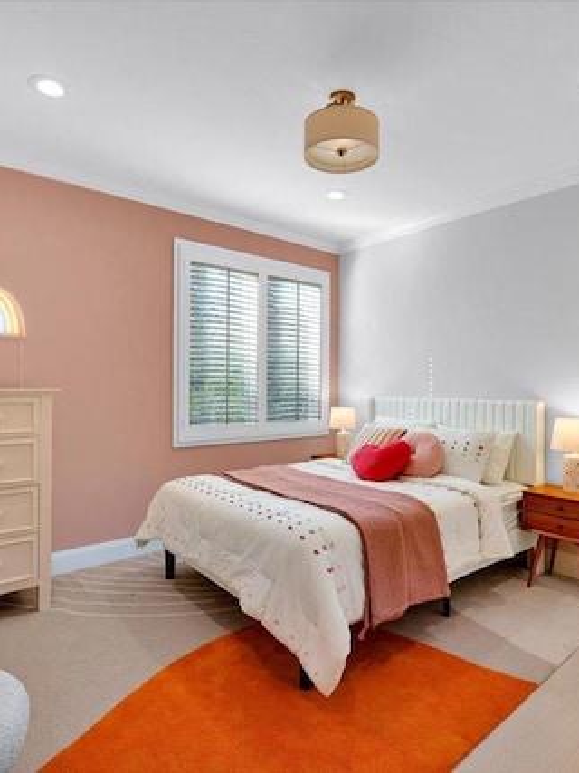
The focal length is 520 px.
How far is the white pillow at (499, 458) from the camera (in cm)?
364.5
